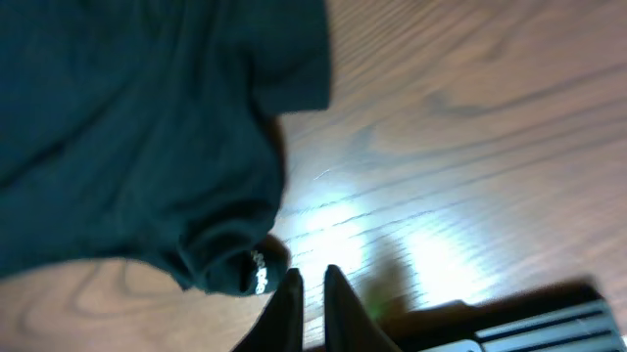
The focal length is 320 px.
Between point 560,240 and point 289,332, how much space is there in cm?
29.1

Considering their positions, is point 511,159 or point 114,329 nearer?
point 511,159

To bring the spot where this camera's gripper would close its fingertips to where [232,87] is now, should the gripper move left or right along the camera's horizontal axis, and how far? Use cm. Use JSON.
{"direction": "left", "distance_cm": 6.9}

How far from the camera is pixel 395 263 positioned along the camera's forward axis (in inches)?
11.86

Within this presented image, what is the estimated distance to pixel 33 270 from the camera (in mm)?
414

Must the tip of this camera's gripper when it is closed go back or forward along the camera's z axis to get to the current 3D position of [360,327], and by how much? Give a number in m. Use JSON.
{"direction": "back", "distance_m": 0.033}

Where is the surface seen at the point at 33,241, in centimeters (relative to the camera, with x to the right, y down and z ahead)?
(-34.2, 8.2, 38.8)

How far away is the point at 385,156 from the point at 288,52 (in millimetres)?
122

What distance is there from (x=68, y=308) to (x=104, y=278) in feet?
0.297

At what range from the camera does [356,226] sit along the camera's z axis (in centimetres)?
30.0

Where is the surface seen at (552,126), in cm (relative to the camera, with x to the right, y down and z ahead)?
(18.6, -3.7, 24.2)

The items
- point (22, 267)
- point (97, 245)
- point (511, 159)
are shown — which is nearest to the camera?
point (511, 159)

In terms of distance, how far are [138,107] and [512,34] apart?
330mm

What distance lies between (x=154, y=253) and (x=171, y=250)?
2.5 cm

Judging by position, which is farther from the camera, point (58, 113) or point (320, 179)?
point (58, 113)

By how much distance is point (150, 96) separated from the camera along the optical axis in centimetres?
30.5

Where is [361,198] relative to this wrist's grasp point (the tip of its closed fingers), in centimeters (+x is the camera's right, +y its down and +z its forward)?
(4.6, -1.2, 19.6)

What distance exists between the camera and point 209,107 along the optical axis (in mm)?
293

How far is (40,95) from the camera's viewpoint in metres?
0.329

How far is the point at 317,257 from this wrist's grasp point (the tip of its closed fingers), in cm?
22.8

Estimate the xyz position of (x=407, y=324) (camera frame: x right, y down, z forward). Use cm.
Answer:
(9.6, 15.0, 31.6)

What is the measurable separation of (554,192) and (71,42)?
456 millimetres

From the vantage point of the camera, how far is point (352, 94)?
0.268 metres

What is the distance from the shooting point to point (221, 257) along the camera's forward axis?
1.007 feet

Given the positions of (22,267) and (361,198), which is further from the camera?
(22,267)

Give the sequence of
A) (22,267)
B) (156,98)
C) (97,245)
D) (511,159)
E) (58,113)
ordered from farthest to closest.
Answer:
1. (22,267)
2. (97,245)
3. (58,113)
4. (156,98)
5. (511,159)

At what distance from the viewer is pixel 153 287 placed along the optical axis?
0.377 meters
